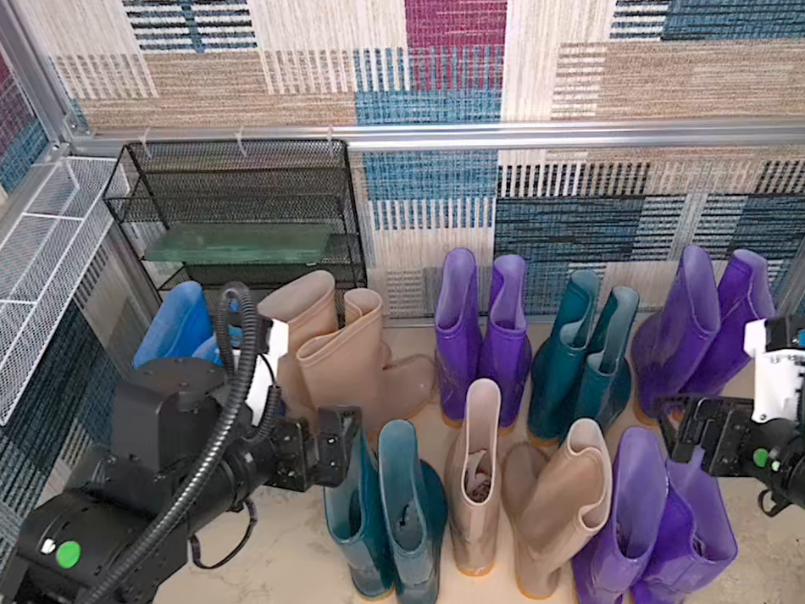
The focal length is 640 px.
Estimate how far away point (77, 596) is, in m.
0.37
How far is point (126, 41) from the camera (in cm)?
85.7
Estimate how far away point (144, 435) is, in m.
0.40
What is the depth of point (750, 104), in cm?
94.6
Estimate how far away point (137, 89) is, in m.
0.91
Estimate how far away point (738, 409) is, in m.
0.55
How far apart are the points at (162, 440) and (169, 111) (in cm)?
72.8
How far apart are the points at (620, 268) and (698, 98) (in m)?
0.33
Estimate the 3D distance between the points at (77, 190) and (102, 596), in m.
0.80
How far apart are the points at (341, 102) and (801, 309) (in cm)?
90.8
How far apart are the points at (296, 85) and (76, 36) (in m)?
0.28
